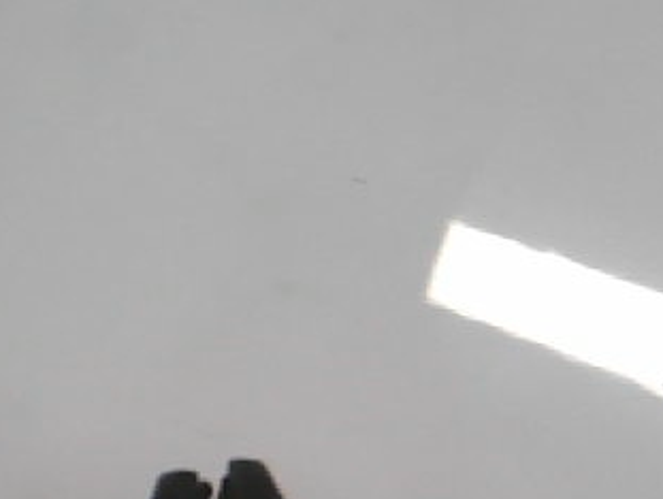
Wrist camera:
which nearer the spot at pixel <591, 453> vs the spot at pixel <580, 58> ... the spot at pixel <591, 453>
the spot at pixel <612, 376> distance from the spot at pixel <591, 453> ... 0.020 m
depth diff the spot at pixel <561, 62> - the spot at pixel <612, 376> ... 0.042 m
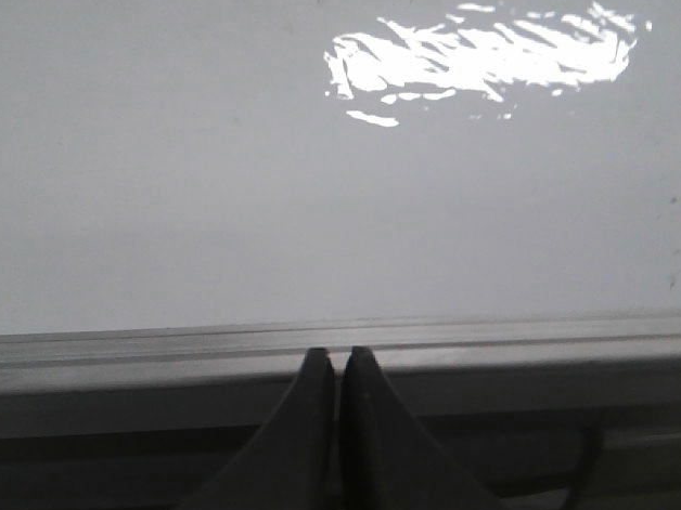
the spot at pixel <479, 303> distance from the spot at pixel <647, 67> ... 0.118 m
